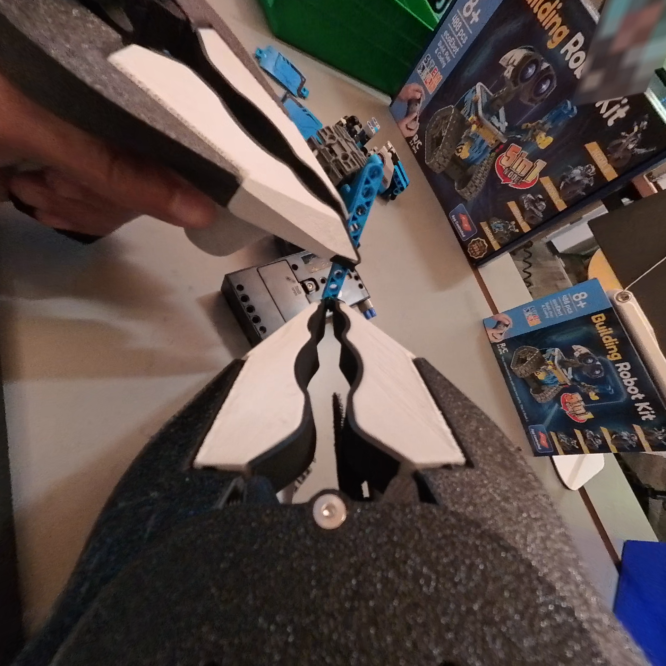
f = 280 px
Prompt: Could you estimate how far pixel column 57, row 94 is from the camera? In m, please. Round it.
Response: Its depth is about 0.07 m.

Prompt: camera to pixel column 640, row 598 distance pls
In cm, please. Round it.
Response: The depth is 31 cm.

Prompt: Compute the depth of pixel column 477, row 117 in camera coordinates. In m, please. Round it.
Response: 0.38 m, roughly.

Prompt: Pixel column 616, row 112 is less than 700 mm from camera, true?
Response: yes

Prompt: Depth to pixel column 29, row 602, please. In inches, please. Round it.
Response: Around 5 in.

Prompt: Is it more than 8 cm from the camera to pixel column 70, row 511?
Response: yes

